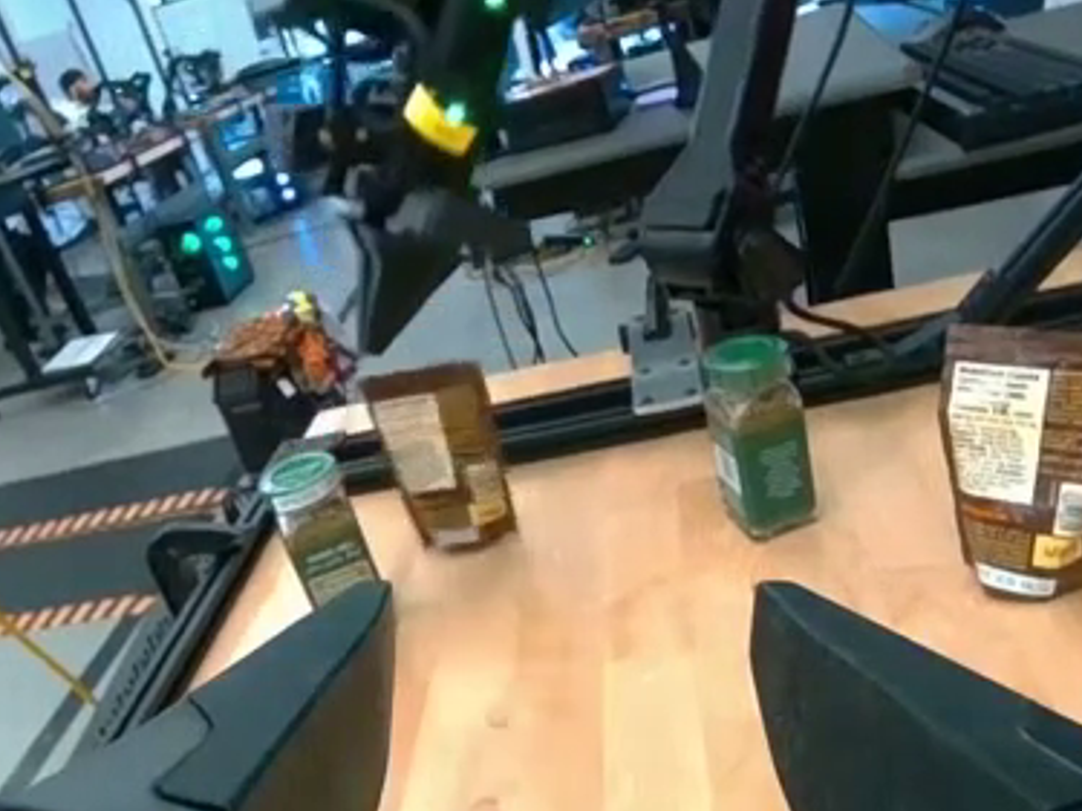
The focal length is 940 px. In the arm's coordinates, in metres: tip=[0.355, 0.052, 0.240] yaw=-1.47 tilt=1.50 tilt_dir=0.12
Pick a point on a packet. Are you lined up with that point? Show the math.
Packet: at (1040, 388)
Spot straight below the gripper: below the picture
Error right in the picture: about 0.200 m
Error up in the picture: about 0.292 m
Picture right, in the arm's axes = (cos(yaw), sin(yaw)) = (cos(-1.47), sin(-1.47)) = (0.101, -0.995)
Picture up, in the arm's axes = (-sin(yaw), cos(yaw)) = (0.995, 0.101)
Move = error right * picture right + error up * picture up = 0.200 * (0.101, -0.995) + 0.292 * (0.995, 0.101) = (0.311, -0.170) m
Target = tip + move = (0.355, 0.052) + (0.311, -0.170) = (0.666, -0.118) m
Distance to move = sqrt(0.311^2 + (-0.170)^2) = 0.354 m
Lined up (within 0.02 m)? 0.354 >= 0.02, so no
